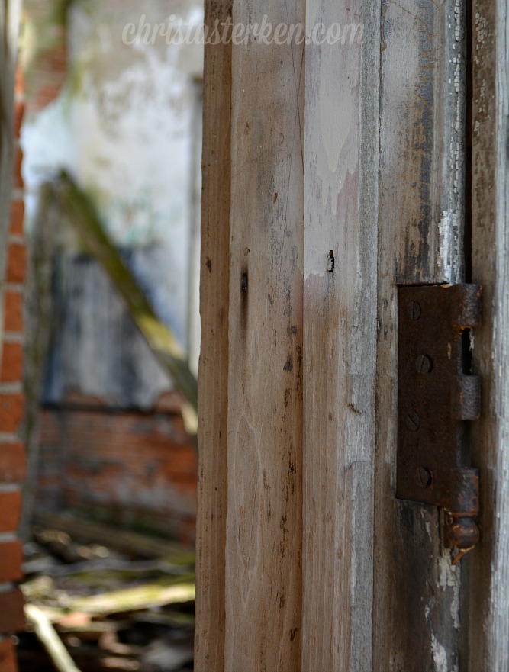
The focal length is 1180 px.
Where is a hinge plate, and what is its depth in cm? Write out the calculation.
Location: (437, 401)
Endpoints: (433, 287), (451, 543)
Size in pixels = √((451 − 433)² + (543 − 287)²) = 257 px
True size ≈ 12.4 cm
Depth = focal length × true size ÷ size in pixels = 1180 × 12.4 ÷ 257 = 56.9 cm
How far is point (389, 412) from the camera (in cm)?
58.1
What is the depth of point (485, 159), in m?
0.567
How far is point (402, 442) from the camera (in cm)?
57.6
